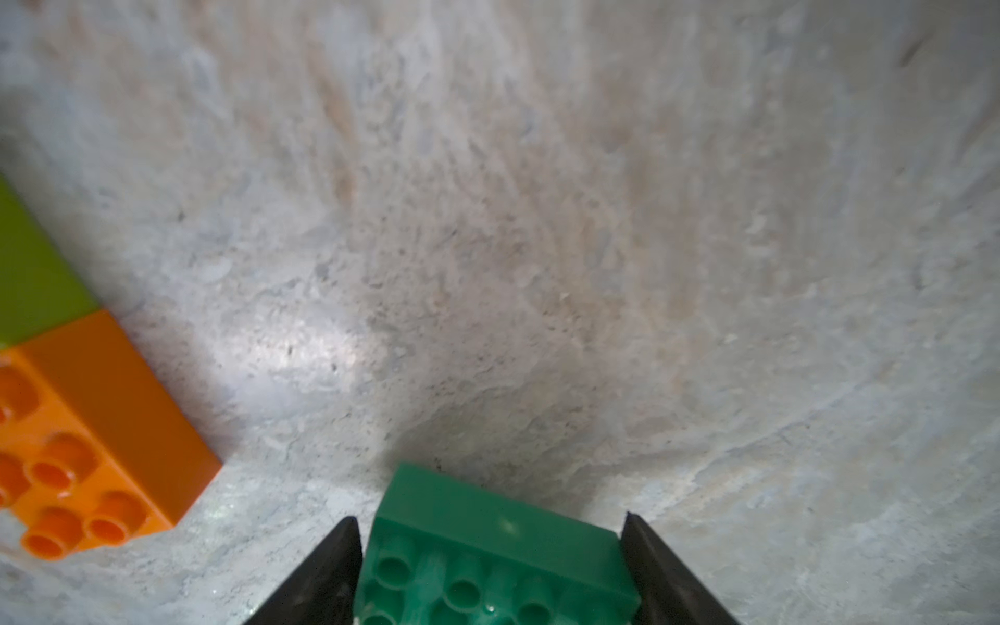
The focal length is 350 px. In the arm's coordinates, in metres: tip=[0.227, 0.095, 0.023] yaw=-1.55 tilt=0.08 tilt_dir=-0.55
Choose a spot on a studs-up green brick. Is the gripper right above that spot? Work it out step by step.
Studs-up green brick: pixel (470, 558)
Where the gripper would land: (486, 531)
Error right in the image ≈ -0.004 m
Error up in the image ≈ 0.010 m (as if seen from straight overhead; perspective puts the point's pixel below the landing spot)
Image right, in the arm's axes = (cos(yaw), sin(yaw)) = (cos(-1.55), sin(-1.55)) = (0.021, -1.000)
Image up, in the arm's axes = (-sin(yaw), cos(yaw)) = (1.000, 0.021)
Move = error right × image right + error up × image up = -0.004 × (0.021, -1.000) + 0.010 × (1.000, 0.021) = (0.010, 0.004) m
New position = tip + move = (0.227, 0.095) + (0.010, 0.004) = (0.237, 0.099) m
Distance to move = √(0.010² + 0.004²) = 0.011 m
Lined up (within 0.02 m)? 0.011 < 0.02, so yes
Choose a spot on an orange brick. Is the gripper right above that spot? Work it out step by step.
Orange brick: pixel (109, 465)
Where the gripper would land: (486, 531)
Error right in the image ≈ -0.084 m
Error up in the image ≈ 0.028 m
Image right, in the arm's axes = (cos(yaw), sin(yaw)) = (cos(-1.55), sin(-1.55)) = (0.021, -1.000)
Image up, in the arm's axes = (-sin(yaw), cos(yaw)) = (1.000, 0.021)
Move = error right × image right + error up × image up = -0.084 × (0.021, -1.000) + 0.028 × (1.000, 0.021) = (0.026, 0.085) m
New position = tip + move = (0.227, 0.095) + (0.026, 0.085) = (0.253, 0.180) m
Distance to move = √(0.026² + 0.085²) = 0.089 m
Lined up (within 0.02 m)? 0.089 ≥ 0.02, so no
